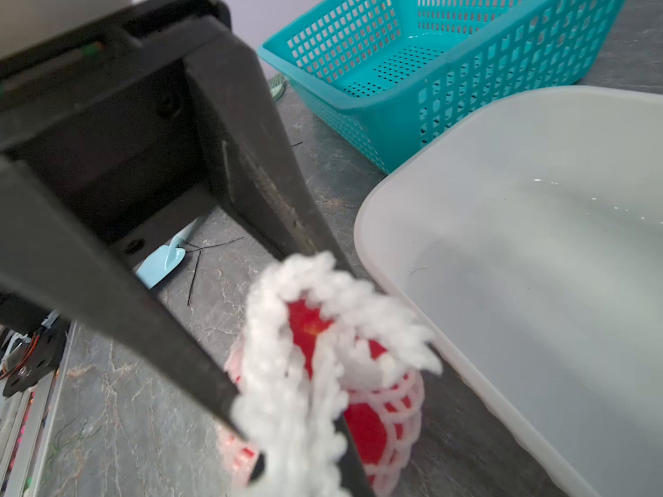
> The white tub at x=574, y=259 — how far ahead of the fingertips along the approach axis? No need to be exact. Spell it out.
Nine centimetres.
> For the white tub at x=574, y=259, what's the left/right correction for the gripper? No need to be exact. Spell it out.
Right: sixteen centimetres.
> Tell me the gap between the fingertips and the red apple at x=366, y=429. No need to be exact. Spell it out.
Two centimetres.
